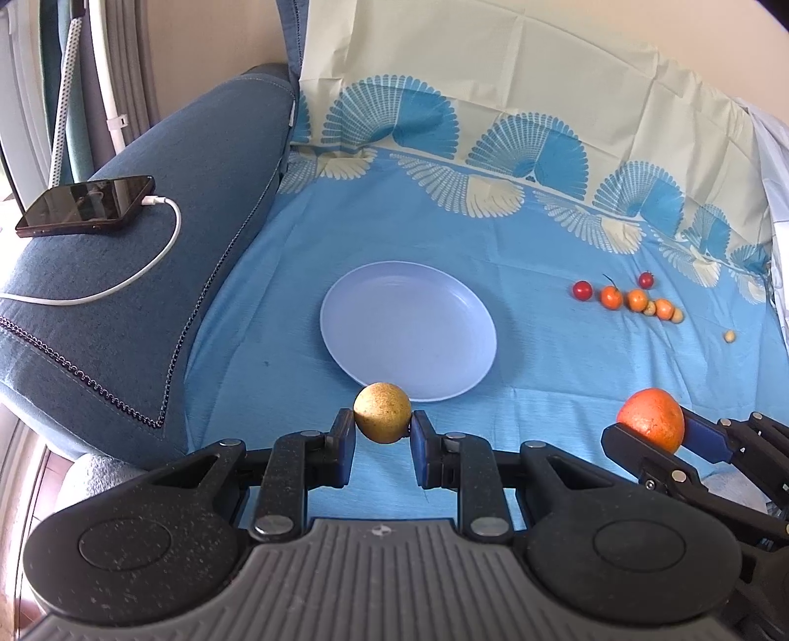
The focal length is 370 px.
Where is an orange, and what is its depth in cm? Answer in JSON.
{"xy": [653, 418], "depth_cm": 12.9}
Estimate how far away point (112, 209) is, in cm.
23.8
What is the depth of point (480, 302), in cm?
42.7
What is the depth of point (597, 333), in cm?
45.6
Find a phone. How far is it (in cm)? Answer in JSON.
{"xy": [86, 204], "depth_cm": 23.8}
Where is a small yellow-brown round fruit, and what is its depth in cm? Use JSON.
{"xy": [382, 411], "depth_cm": 14.2}
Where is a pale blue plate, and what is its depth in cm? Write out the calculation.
Position in the image: (385, 301)
Edge pixels: (322, 303), (495, 356)
Size in the image = sqrt((495 - 322)^2 + (356 - 303)^2) = 181 px
Actual size ≈ 19.4 cm
Depth = focal length * actual size / size in the image = 370 * 19.4 / 181 = 39.7 cm
